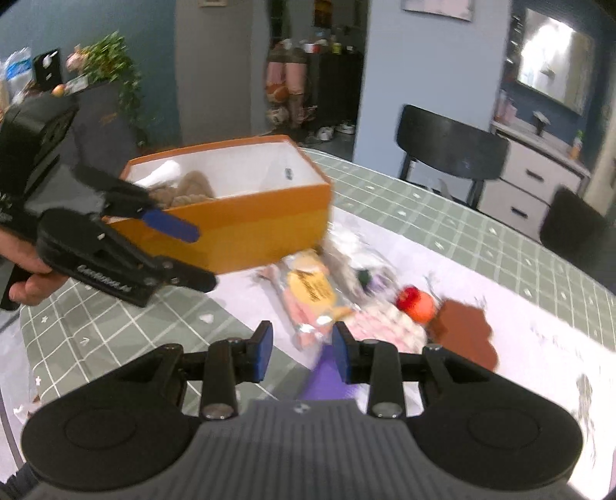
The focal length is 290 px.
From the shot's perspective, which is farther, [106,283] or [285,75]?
[285,75]

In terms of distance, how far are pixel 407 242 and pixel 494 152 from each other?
64.1cm

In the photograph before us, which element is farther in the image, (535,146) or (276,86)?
(276,86)

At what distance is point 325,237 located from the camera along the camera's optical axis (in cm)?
37.7

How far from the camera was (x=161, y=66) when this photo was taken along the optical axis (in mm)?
1538

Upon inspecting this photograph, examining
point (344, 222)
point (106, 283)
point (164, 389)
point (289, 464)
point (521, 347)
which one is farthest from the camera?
point (344, 222)

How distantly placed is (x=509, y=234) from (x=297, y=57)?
271.7 centimetres

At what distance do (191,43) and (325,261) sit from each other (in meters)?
2.25

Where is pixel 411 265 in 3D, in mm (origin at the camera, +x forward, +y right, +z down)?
(420, 164, 10)

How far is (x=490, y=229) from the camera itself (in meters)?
0.51

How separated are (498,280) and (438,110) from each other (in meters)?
1.58

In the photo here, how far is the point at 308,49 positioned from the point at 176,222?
297.9 centimetres

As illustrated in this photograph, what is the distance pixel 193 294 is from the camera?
35.5cm

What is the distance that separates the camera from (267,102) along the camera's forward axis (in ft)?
8.43

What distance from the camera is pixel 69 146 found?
3.623ft

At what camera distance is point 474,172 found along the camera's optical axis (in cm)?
84.1

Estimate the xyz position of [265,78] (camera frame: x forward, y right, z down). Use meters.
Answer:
(2.397, -0.387, -1.769)

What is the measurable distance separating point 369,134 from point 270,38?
57.63 inches

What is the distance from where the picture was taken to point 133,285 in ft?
0.51

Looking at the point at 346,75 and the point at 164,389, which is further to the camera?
the point at 346,75

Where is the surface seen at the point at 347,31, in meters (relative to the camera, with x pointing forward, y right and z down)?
(2.834, 0.548, -2.945)

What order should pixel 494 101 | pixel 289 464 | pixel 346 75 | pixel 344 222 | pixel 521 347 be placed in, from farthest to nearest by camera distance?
pixel 346 75, pixel 494 101, pixel 344 222, pixel 521 347, pixel 289 464

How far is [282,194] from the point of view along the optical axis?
13.20 inches
